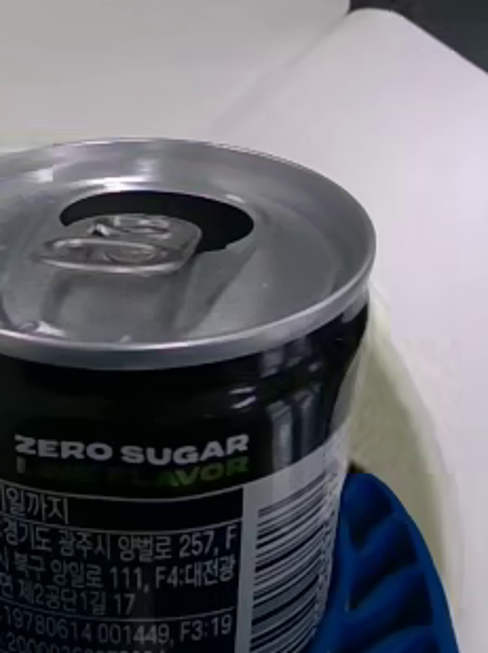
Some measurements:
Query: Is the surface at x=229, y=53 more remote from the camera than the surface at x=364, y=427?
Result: yes
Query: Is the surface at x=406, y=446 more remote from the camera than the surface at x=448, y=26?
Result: no
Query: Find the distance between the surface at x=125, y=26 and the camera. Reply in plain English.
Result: The camera sees the surface at x=125, y=26 at a depth of 557mm.
